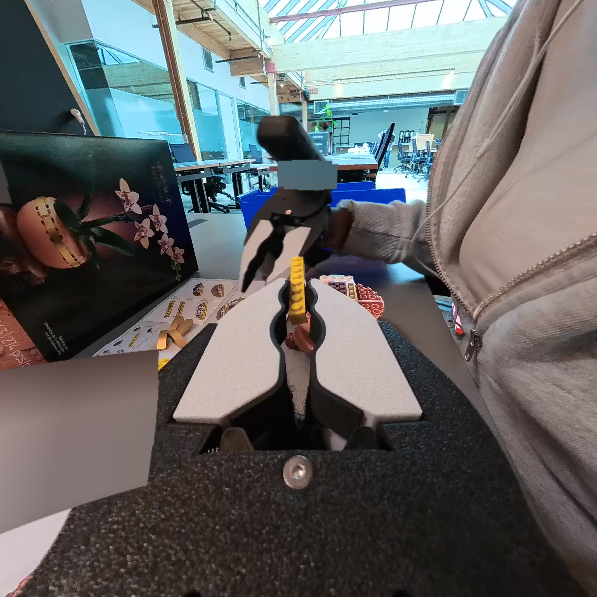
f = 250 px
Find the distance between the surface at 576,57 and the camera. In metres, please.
0.15 metres
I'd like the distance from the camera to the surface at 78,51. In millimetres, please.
3791 millimetres
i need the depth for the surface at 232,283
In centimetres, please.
38 centimetres
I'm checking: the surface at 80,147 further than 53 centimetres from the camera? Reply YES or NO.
NO
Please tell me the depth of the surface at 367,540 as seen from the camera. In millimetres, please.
41 millimetres
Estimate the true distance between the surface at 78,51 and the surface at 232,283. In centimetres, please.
599 centimetres
